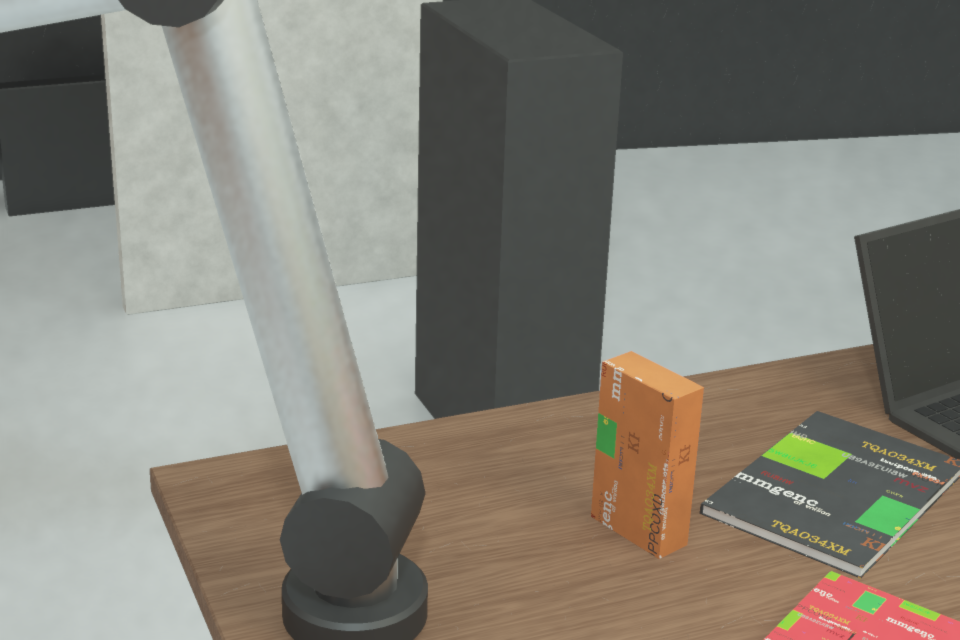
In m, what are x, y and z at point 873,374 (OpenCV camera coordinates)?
(0.445, 0.062, 1.749)

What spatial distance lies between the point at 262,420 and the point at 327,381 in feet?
7.18

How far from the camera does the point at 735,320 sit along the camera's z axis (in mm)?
3877

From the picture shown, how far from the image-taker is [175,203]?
12.211 feet

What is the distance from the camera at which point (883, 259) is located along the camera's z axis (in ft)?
5.39

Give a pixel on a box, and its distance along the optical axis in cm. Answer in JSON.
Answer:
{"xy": [646, 453], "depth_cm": 137.4}

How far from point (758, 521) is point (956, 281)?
1.431 ft

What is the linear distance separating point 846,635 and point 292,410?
0.49 m

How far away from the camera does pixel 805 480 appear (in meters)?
1.51

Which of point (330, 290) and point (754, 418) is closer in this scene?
point (330, 290)

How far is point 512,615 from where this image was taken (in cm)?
131.5

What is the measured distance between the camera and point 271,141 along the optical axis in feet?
3.67

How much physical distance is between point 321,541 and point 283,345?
0.17m

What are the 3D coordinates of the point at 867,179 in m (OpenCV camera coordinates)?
(1.218, -0.442, 4.862)

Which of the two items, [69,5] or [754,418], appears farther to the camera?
[754,418]

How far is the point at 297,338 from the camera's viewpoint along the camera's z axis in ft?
3.83

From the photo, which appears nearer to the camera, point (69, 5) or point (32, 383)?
point (69, 5)

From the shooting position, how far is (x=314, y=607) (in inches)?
49.52
